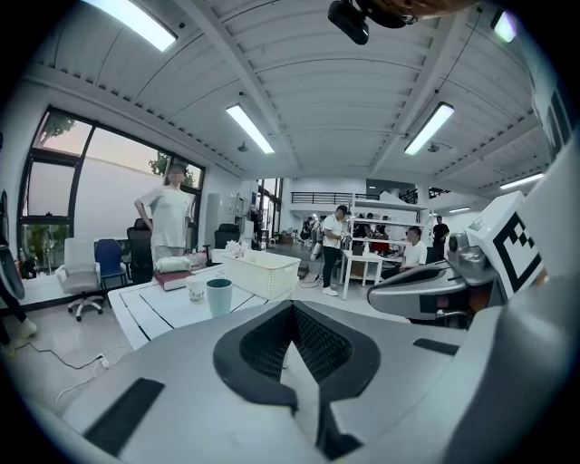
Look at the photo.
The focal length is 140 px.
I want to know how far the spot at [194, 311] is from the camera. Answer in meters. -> 0.37m
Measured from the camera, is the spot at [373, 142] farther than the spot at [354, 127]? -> Yes
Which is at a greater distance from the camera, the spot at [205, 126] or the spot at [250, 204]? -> The spot at [250, 204]
